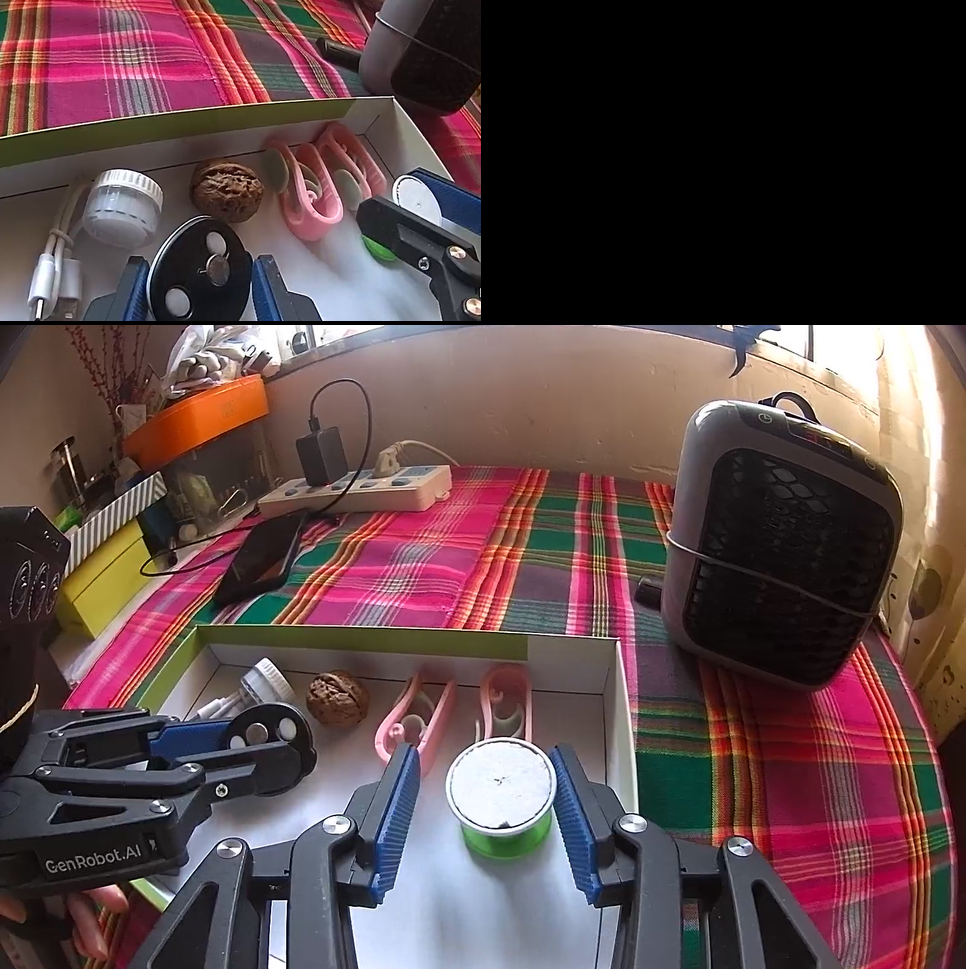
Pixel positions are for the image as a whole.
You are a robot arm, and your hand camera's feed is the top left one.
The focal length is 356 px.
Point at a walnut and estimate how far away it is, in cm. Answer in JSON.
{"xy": [226, 191], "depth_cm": 13.4}
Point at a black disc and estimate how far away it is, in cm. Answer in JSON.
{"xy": [200, 283], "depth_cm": 11.4}
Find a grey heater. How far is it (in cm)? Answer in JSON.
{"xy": [440, 38], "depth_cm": 19.5}
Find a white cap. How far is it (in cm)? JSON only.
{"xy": [130, 181], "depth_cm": 11.9}
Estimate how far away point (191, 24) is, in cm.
24.1
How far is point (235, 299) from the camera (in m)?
0.119
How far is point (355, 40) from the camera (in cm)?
31.0
